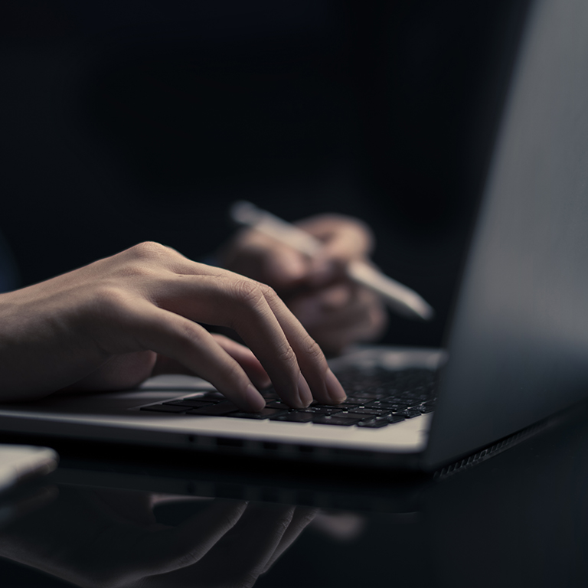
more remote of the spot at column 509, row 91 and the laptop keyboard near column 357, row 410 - the laptop keyboard near column 357, row 410
